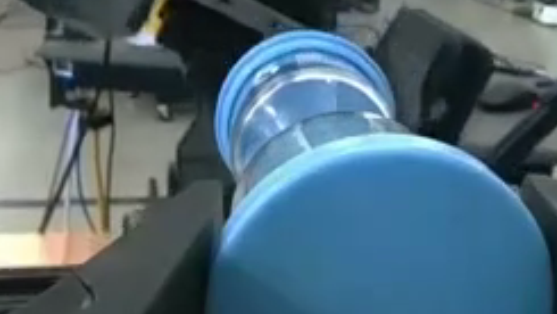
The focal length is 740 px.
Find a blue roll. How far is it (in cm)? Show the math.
Position in the image: (383, 276)
Endpoints: (221, 245), (548, 261)
Size in pixels = sqrt((548 - 221)**2 + (261 - 245)**2) = 327 px
Real size ~ 4.0 cm
Distance = focal length * real size / size in pixels = 740 * 4.0 / 327 = 9.1 cm
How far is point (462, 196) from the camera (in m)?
0.086
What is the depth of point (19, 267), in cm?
68.4
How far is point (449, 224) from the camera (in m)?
0.086
